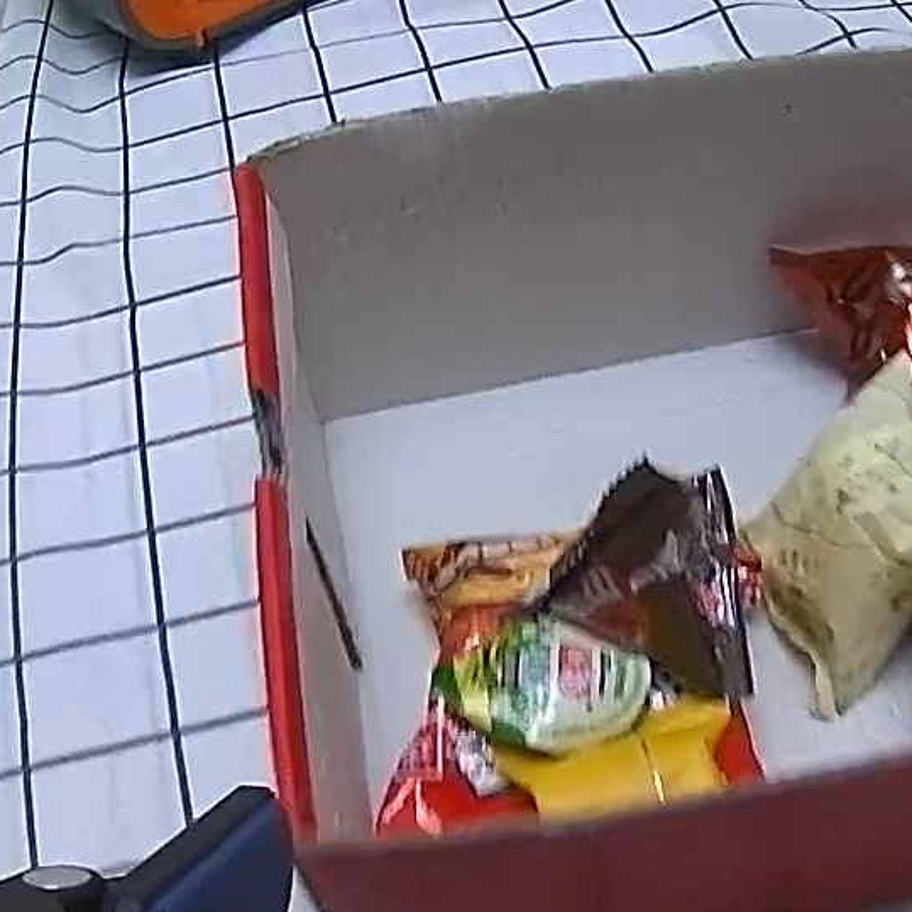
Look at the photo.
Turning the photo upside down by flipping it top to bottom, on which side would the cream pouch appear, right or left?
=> right
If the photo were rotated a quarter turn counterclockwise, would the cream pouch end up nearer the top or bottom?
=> top
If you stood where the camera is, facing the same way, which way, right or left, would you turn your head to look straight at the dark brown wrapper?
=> right
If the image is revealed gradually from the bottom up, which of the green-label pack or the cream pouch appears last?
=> the cream pouch
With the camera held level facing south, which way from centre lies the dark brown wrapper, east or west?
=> west
